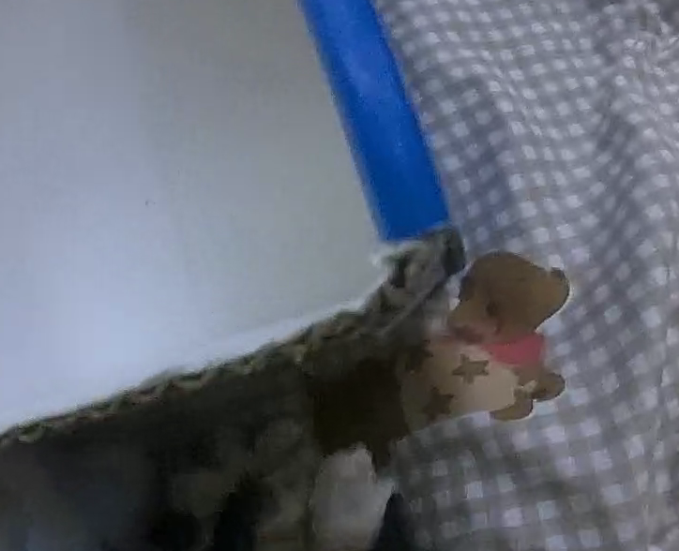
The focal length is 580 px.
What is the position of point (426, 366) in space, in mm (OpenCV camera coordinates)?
(21, 22, 136)

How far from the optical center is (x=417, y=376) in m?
0.136

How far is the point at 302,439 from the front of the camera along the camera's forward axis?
0.143 m

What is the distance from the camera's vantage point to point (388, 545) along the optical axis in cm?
9.1

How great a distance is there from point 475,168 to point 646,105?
0.055 meters

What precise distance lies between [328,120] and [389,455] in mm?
93

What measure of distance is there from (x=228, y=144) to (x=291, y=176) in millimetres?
22

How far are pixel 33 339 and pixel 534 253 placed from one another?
0.159 m

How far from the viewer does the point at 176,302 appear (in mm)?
166

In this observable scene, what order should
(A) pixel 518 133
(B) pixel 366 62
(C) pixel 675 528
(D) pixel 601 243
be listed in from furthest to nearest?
(A) pixel 518 133
(D) pixel 601 243
(C) pixel 675 528
(B) pixel 366 62

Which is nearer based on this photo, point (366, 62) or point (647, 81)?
point (366, 62)

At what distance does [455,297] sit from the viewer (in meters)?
0.147

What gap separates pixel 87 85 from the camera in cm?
17.9

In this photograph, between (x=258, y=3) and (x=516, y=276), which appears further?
(x=258, y=3)

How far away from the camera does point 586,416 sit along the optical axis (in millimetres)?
108

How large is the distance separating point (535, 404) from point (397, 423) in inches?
1.36

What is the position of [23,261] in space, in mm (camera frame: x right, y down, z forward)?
(-109, -8, 180)

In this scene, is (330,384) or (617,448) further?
(330,384)

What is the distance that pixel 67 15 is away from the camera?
0.184 meters

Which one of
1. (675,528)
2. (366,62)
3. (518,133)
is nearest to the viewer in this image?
(366,62)

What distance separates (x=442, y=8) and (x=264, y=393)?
13.0 centimetres

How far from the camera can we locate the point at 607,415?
4.17 inches

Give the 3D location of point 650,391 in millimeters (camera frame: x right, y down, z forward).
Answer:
(64, 21, 104)
